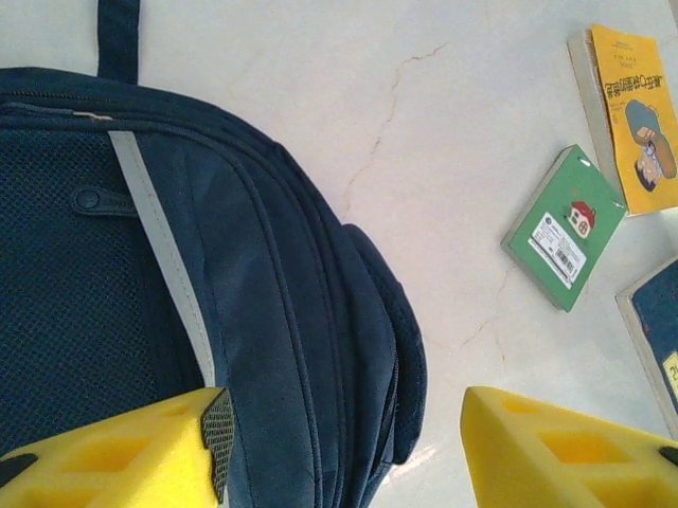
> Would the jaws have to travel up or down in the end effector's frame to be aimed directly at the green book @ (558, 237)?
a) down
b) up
a
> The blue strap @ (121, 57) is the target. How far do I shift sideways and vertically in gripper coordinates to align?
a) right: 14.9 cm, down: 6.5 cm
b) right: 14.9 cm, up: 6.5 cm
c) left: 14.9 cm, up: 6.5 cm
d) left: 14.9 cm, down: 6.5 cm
c
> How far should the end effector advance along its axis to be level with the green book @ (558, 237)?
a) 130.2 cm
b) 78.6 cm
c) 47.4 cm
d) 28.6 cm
d
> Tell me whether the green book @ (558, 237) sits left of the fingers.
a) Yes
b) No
b
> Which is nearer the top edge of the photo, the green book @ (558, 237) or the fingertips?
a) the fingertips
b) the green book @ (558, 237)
b
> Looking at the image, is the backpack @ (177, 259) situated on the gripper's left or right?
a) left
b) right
a
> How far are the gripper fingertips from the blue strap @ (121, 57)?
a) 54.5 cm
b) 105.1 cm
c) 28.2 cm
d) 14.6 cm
c
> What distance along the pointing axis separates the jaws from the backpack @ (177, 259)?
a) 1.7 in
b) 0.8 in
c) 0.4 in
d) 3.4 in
d
